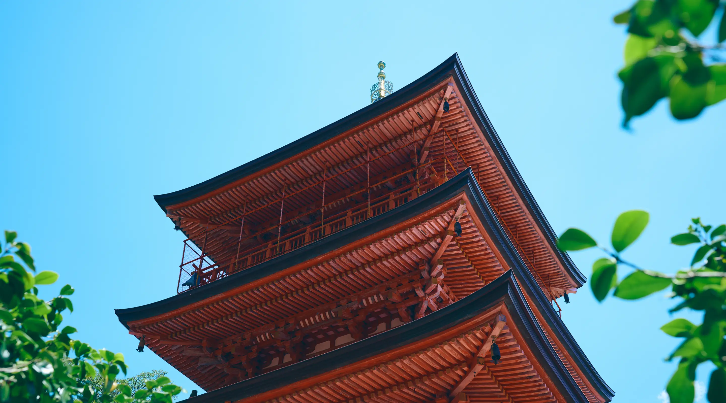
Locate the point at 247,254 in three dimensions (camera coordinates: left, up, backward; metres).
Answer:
(3.40, -1.55, -16.89)

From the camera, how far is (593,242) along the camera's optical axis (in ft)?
8.06

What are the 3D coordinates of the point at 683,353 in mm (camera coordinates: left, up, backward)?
(-1494, -710, -2680)

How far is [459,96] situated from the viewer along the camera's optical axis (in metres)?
14.1

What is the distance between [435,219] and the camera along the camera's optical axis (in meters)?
11.4

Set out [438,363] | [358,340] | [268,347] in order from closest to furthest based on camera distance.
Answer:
[438,363] → [358,340] → [268,347]

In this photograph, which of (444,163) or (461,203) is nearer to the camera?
(461,203)

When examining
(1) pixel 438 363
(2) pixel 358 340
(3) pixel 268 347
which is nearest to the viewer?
(1) pixel 438 363

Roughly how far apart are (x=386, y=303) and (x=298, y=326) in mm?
2347

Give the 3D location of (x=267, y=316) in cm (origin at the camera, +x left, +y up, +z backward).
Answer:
(229, -276, -1380)

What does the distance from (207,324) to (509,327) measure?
315 inches

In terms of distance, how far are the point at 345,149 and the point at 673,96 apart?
13.3 meters

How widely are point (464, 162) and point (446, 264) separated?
155 inches

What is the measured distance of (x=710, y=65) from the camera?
2.15m

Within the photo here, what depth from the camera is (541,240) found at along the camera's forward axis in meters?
16.8

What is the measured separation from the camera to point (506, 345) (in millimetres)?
9711

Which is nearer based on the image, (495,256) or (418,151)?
(495,256)

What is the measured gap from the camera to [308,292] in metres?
13.2

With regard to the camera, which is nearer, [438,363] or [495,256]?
[438,363]

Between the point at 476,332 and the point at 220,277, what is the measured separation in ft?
30.4

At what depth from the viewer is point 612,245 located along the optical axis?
95.3 inches

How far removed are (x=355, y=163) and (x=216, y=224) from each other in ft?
15.9

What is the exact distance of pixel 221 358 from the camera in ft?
47.4
